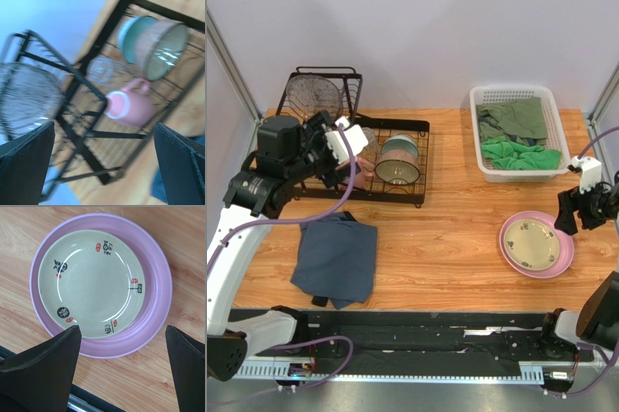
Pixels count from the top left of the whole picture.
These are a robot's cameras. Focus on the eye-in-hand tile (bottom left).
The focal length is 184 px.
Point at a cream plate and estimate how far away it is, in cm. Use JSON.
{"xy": [91, 284], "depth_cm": 27.2}
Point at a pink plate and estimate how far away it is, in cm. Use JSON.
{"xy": [155, 292], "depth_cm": 26.2}
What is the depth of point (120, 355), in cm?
26.8
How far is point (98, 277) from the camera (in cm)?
26.9
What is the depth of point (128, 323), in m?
0.273
